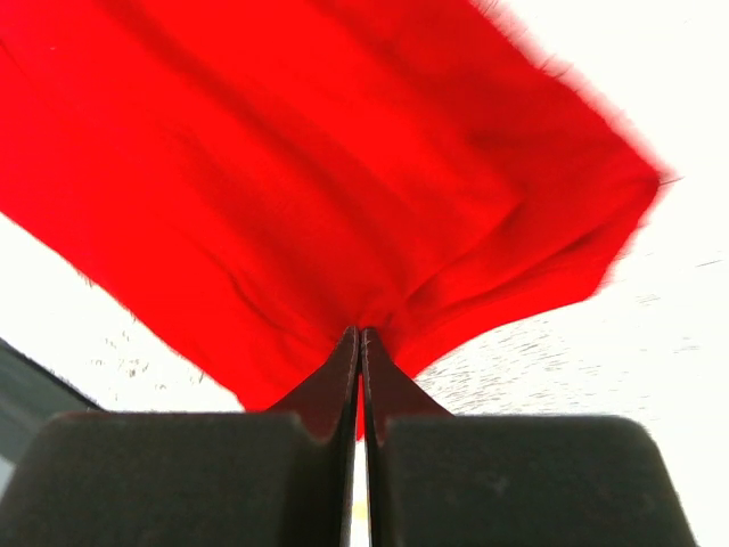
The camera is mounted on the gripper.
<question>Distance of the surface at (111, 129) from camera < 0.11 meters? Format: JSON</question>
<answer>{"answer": false}</answer>
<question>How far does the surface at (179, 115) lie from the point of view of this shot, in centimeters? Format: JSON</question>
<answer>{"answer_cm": 18.7}</answer>
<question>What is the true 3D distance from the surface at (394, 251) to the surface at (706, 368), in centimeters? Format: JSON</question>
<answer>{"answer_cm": 14.8}</answer>
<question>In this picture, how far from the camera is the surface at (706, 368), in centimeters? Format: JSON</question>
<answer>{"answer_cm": 19.7}</answer>
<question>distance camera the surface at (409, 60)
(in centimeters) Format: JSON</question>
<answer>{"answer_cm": 15.9}</answer>
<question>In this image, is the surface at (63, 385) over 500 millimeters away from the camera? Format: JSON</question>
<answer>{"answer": false}</answer>
